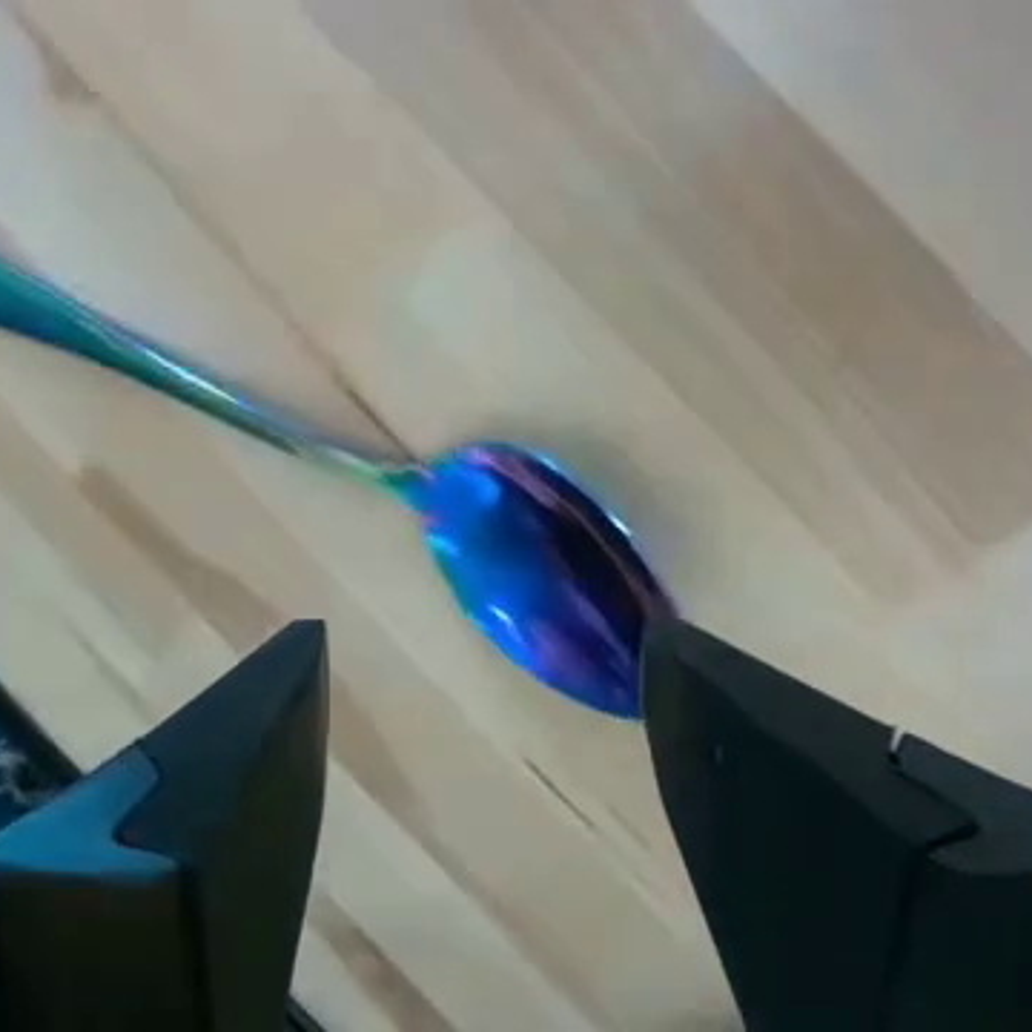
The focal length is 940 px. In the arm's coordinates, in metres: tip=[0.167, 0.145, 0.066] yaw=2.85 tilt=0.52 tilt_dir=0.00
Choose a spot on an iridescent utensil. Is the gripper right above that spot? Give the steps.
Iridescent utensil: pixel (551, 583)
Going straight down, the gripper lands at: (672, 440)
Error right in the picture ≈ -0.013 m
Error up in the picture ≈ -0.023 m
Picture right, in the arm's axes = (cos(yaw), sin(yaw)) = (cos(2.85), sin(2.85)) = (-0.958, 0.287)
Picture up, in the arm's axes = (-sin(yaw), cos(yaw)) = (-0.287, -0.958)
Move = error right · picture right + error up · picture up = -0.013 · (-0.958, 0.287) + (-0.023) · (-0.287, -0.958) = (0.019, 0.018) m
New position = tip + move = (0.167, 0.145) + (0.019, 0.018) = (0.186, 0.163) m
Length of the move = √(0.019² + 0.018²) = 0.026 m
Lined up (within 0.02 m)? 0.026 ≥ 0.02, so no
